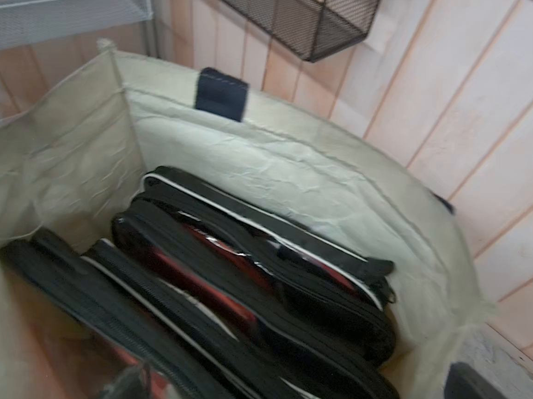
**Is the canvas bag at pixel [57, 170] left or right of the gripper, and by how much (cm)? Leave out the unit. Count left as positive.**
18.4

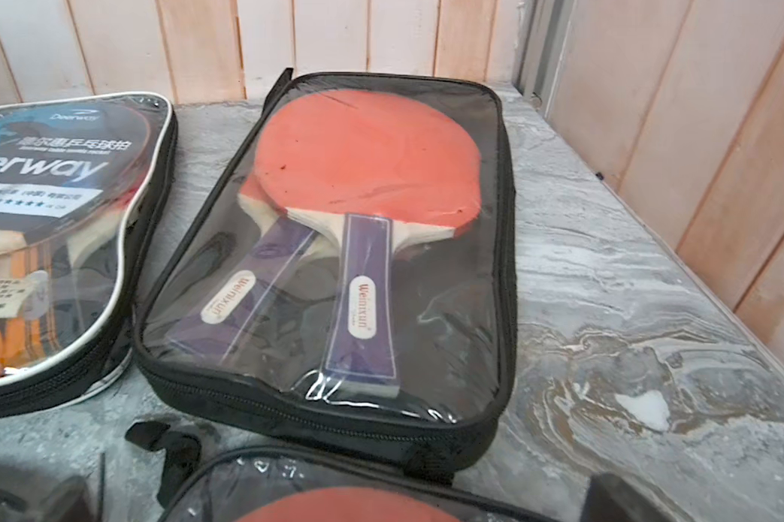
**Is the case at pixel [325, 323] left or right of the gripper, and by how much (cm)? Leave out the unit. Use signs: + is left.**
1.3

